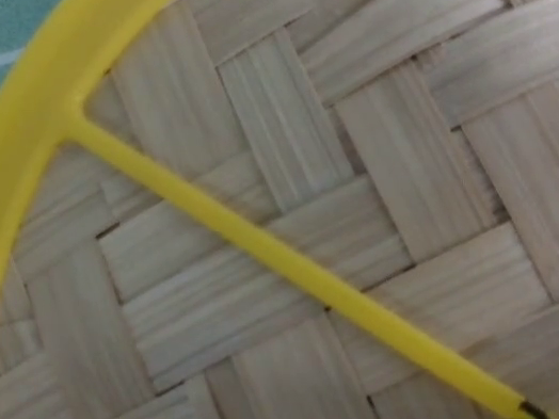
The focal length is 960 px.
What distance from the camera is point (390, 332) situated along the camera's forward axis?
13.2 cm

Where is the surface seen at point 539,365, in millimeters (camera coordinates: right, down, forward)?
(35, 21, 130)

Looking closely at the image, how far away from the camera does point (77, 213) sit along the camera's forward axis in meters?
0.144

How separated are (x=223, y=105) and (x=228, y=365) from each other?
0.038 m

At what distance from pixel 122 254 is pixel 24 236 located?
1.6 cm

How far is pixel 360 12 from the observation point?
0.467ft

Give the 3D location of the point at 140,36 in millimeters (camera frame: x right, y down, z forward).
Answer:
(-21, -26, 148)

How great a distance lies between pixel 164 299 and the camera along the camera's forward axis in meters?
0.139

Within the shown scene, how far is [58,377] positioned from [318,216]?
45mm

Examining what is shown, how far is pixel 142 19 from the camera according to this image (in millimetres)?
148

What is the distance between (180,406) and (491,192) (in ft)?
0.174

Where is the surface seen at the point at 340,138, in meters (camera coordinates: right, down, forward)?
(0.009, -0.010, 0.139)

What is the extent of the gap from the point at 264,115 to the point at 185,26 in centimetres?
1.9

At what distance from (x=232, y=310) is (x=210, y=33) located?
4.2cm

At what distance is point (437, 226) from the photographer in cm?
13.5

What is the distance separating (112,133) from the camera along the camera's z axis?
5.73 inches

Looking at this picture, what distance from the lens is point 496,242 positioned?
0.134 m

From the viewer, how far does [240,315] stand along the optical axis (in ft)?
0.449
